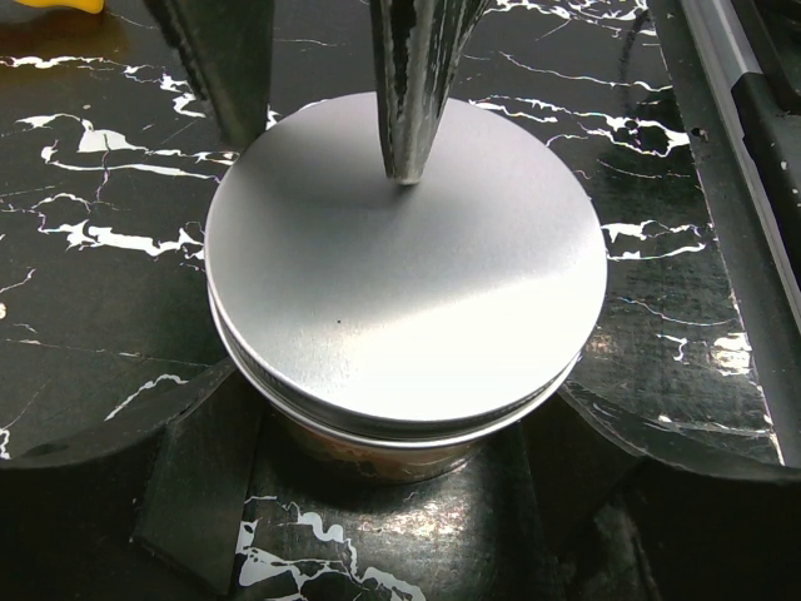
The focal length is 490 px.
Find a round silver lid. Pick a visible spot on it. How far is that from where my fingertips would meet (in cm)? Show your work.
Where the fingertips would meet: pixel (396, 368), depth ~ 14.9 cm
Round silver lid: pixel (421, 307), depth ~ 9.0 cm
Ahead = object depth - fingertip depth = 9.0 - 14.9 = -5.9 cm
Right of the fingertips ~ 0.5 cm
Down from the fingertips ~ -1.9 cm
Distance = sqrt(ahead**2 + right**2 + down**2) = sqrt((-5.9)**2 + 0.5**2 + (-1.9)**2) = 6.2 cm
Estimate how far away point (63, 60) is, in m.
0.219
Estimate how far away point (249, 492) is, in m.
0.098
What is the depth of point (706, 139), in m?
0.238
